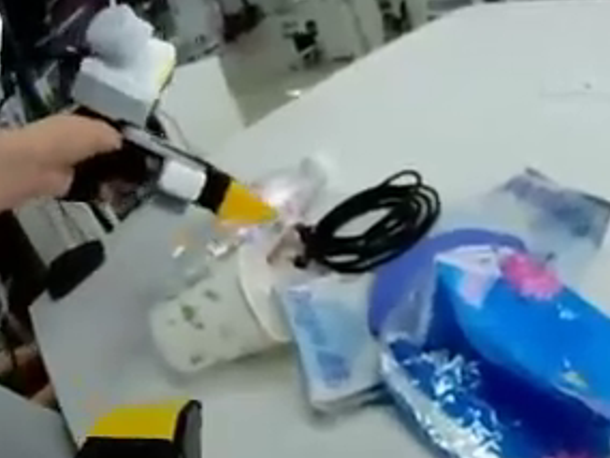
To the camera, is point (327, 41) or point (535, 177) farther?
point (327, 41)

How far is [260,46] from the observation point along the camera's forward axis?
4549mm

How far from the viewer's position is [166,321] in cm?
28.5

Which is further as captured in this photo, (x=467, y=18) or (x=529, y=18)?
(x=467, y=18)

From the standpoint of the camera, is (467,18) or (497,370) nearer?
(497,370)

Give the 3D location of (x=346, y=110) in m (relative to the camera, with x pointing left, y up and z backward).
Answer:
(-0.057, 0.169, -0.636)

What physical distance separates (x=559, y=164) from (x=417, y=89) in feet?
1.03

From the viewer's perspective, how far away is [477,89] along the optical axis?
1.730 feet

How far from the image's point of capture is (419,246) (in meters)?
0.30

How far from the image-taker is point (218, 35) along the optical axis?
498.8cm

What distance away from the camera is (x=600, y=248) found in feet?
0.80

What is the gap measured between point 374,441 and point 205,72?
6.818 feet

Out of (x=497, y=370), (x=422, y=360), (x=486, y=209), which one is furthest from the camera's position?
(x=486, y=209)

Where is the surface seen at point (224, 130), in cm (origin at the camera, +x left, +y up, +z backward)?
(39.9, 45.9, -212.2)

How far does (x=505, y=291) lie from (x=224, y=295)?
6.35 inches

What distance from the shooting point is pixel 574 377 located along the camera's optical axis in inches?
6.57

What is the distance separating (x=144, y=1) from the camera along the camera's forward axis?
4798mm

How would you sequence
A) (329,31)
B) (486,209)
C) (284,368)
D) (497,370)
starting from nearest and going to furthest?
(497,370) → (284,368) → (486,209) → (329,31)

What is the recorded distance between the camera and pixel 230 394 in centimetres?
28.3

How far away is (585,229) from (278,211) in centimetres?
22.1

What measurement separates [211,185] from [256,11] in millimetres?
5239

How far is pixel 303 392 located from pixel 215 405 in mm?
65

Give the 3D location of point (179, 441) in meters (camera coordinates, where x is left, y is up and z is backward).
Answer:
(0.031, -0.046, -0.091)
